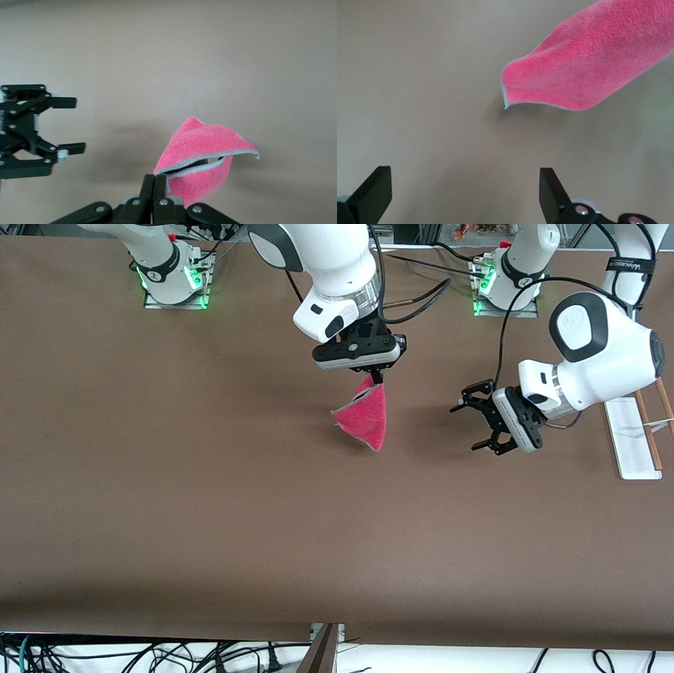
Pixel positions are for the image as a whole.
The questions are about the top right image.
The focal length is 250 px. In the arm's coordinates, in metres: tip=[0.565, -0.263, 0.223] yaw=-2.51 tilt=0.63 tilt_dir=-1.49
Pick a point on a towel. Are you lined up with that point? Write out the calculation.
Towel: pixel (609, 52)
Where the gripper would land, going straight down: (419, 185)
Error right in the picture ≈ 0.153 m
Error up in the picture ≈ 0.119 m
Picture right, in the arm's axes = (cos(yaw), sin(yaw)) = (cos(-2.51), sin(-2.51)) = (-0.807, -0.590)
Picture up, in the arm's axes = (-sin(yaw), cos(yaw)) = (0.590, -0.807)
Move = error right · picture right + error up · picture up = 0.153 · (-0.807, -0.590) + 0.119 · (0.590, -0.807) = (-0.053, -0.186) m
New position = tip + move = (0.565, -0.263) + (-0.053, -0.186) = (0.512, -0.449) m
Distance to move = √((-0.053)² + (-0.186)²) = 0.193 m
Lined up (within 0.02 m)? 0.193 ≥ 0.02, so no
